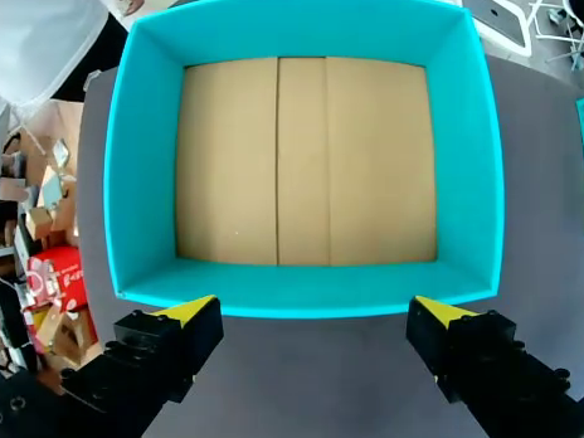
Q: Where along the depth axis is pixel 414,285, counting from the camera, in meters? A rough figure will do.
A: Around 0.24 meters.
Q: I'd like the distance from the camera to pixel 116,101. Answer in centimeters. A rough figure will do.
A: It's 21 centimeters away.
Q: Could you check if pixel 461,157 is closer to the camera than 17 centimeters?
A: No
